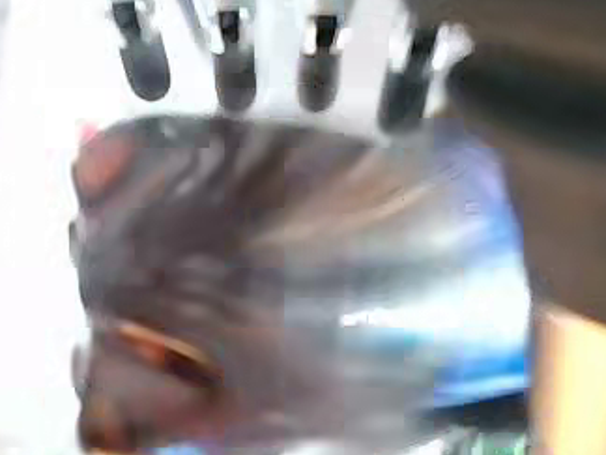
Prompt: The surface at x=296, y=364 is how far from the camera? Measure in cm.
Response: 10.9 cm, roughly.

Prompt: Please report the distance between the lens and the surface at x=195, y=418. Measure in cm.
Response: 10.7 cm from the camera.

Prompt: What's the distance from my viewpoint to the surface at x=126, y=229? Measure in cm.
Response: About 11.1 cm from the camera.

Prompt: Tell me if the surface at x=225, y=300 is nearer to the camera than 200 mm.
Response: yes

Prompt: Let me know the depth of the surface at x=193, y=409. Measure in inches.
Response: I'd say 4.2 in.

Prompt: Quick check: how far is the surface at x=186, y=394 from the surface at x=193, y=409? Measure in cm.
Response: Approximately 0.3 cm.

